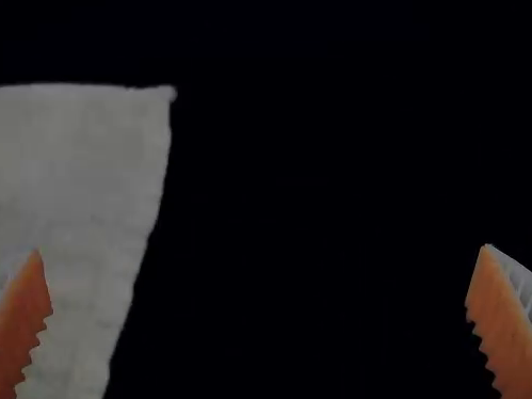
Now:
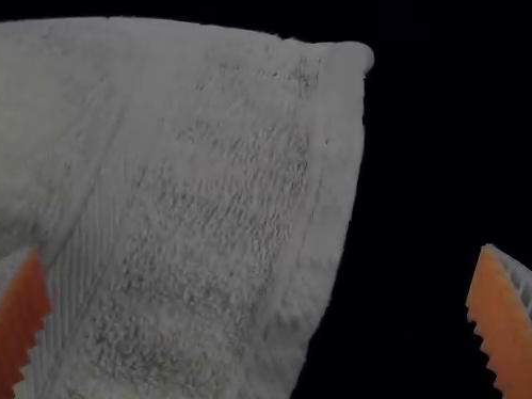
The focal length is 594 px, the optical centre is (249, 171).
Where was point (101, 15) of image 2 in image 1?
[25, 80]
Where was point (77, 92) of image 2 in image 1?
[12, 126]
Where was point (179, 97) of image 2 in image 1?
[72, 123]
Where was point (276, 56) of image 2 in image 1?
[125, 95]
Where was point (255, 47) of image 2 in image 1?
[114, 91]
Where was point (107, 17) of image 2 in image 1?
[28, 81]
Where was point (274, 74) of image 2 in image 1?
[124, 105]
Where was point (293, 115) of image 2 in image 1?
[135, 126]
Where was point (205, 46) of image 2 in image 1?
[86, 93]
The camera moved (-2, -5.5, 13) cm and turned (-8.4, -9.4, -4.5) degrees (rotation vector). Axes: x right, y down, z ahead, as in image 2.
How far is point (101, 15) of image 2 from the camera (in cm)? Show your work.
In image 1: (25, 80)
Lens distortion: too large to triangulate
Estimated depth ≈ 21.7 cm
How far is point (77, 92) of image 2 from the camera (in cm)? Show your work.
In image 1: (12, 126)
Lens distortion: too large to triangulate
Estimated depth ≈ 20.5 cm
